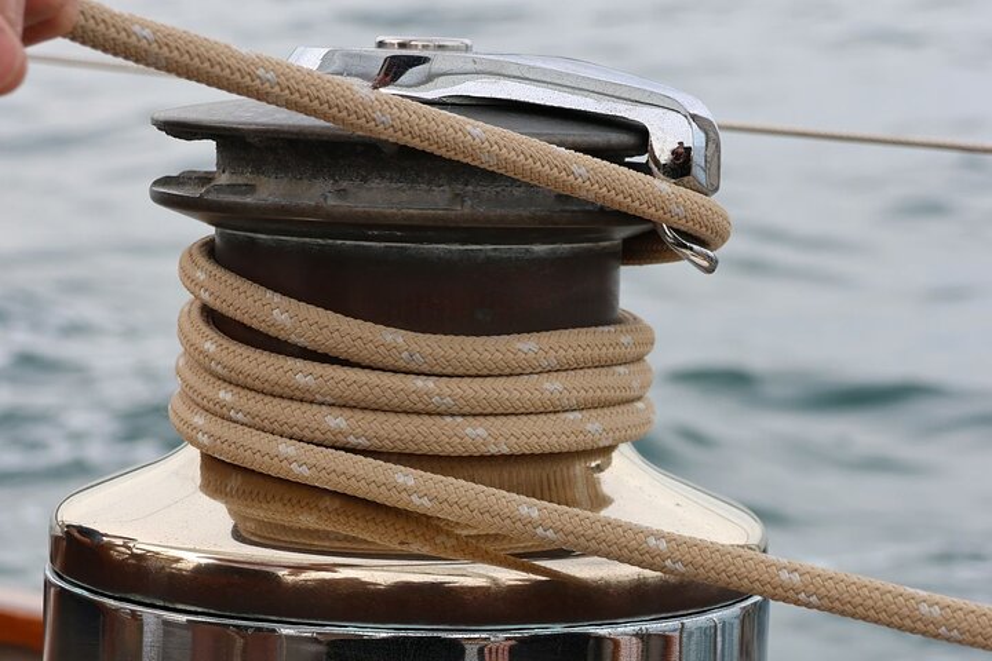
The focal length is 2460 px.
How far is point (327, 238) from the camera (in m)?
0.668
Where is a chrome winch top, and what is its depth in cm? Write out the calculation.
Location: (538, 87)
Opposite edges: (298, 50), (715, 137)
Span in the image = √((715 - 298)² + (137 - 50)²) = 426 px
Physical span ≈ 11.7 cm
Distance from the camera = focal length · physical span / span in the image = 2460 · 11.7 / 426 = 67.6 cm
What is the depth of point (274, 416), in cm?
66.8
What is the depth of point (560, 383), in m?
0.678
